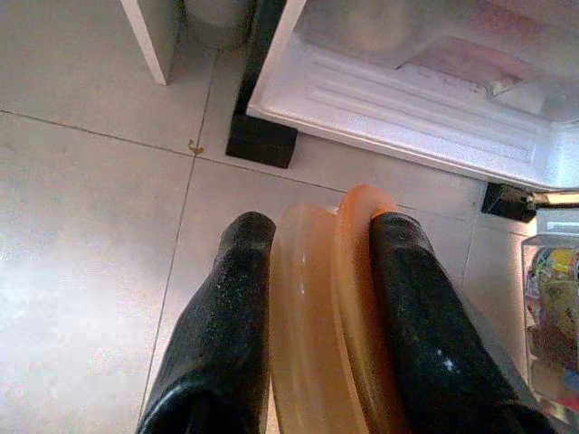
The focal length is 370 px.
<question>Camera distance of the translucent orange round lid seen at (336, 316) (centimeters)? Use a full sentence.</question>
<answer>The translucent orange round lid seen at (336, 316) is at a depth of 7.2 cm.</answer>
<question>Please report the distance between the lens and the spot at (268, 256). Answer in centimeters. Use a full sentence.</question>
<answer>The spot at (268, 256) has a depth from the camera of 8.3 cm.</answer>
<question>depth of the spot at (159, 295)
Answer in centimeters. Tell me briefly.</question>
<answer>The depth of the spot at (159, 295) is 58.5 cm.</answer>
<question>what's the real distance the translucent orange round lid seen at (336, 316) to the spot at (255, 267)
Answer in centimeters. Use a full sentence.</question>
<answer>A string stretched from the translucent orange round lid seen at (336, 316) to the spot at (255, 267) would measure 1.9 cm.</answer>
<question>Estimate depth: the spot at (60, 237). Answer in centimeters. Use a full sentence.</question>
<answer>The distance from the camera to the spot at (60, 237) is 55.8 cm.</answer>
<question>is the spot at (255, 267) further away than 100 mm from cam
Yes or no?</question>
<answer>No</answer>
